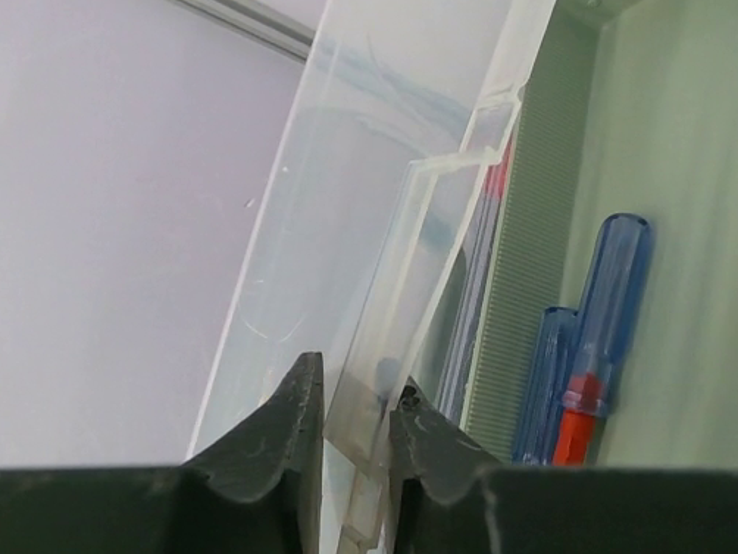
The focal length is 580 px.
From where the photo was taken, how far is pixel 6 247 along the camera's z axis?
1.851ft

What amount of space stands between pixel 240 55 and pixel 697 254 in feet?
1.739

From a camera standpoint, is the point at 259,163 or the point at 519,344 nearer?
the point at 519,344

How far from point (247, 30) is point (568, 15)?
0.412 meters

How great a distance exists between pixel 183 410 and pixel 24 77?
37.9 cm

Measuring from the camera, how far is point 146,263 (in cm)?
61.4

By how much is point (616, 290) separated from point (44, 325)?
1.788 feet

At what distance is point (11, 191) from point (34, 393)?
0.672ft

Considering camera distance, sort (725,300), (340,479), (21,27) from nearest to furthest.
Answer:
1. (340,479)
2. (725,300)
3. (21,27)

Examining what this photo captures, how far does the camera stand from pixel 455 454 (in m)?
0.079

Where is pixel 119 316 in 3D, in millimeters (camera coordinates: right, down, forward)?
(-265, 42, 606)

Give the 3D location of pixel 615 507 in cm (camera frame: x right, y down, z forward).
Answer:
(1.4, 1.3, 3.2)

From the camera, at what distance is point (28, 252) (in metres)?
0.572

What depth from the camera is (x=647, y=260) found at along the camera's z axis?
0.286 meters

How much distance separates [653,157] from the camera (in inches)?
11.96

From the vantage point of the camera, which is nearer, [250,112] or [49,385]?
[49,385]

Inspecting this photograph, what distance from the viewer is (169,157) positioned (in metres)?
0.618

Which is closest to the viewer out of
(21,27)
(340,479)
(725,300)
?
(340,479)

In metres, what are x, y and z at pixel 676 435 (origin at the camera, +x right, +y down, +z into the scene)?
(0.137, 0.071, 0.253)

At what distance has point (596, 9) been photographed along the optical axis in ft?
1.110

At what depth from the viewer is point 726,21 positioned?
11.20 inches

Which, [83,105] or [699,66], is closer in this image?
[699,66]

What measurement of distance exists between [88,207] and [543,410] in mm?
503
